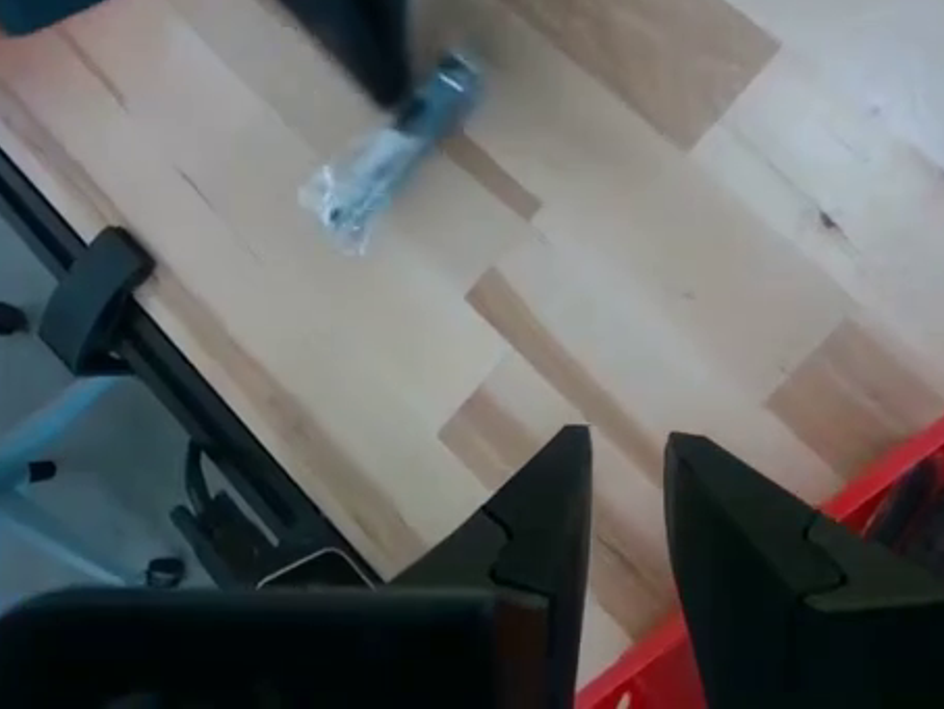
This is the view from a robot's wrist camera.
The red basket at 938,522: nearer than 8 cm to the end effector's fingertips? Return JSON.

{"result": false}

